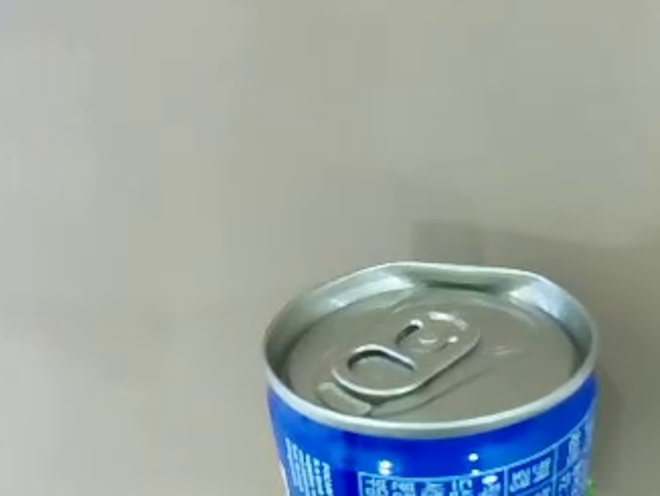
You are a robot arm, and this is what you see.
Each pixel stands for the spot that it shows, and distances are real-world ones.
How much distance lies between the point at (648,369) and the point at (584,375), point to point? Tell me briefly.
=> It's about 5.5 centimetres.
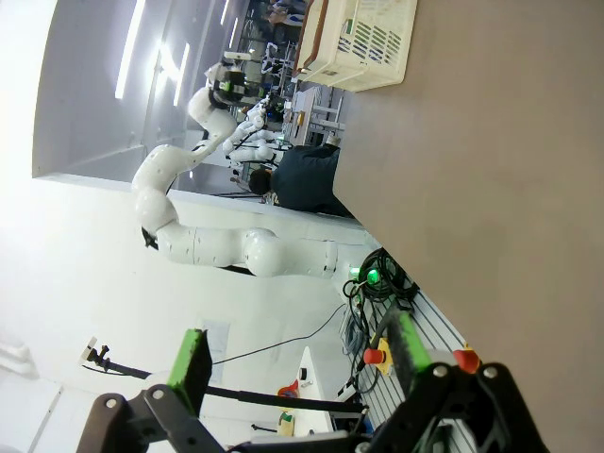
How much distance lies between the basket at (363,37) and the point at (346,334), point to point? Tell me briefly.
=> It's about 90.1 centimetres.
